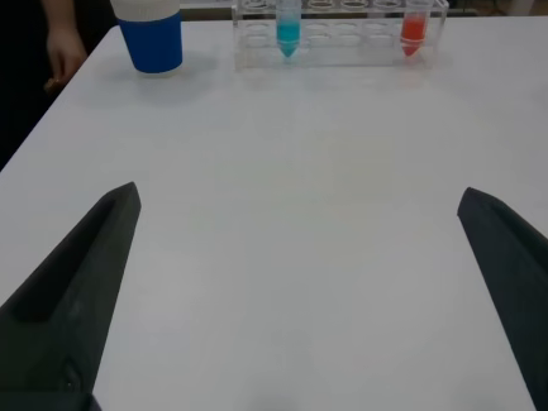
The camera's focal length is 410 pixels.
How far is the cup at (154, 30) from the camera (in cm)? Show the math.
Physical size: about 6.3 cm
Edges: (122, 32), (180, 29)
Size in pixels = sqrt((180 - 122)^2 + (32 - 29)^2) = 58 px
Depth = focal length * physical size / size in pixels = 410 * 6.3 / 58 = 44.5 cm
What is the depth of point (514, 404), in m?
0.21
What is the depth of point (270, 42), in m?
0.54
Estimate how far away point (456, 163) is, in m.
0.36
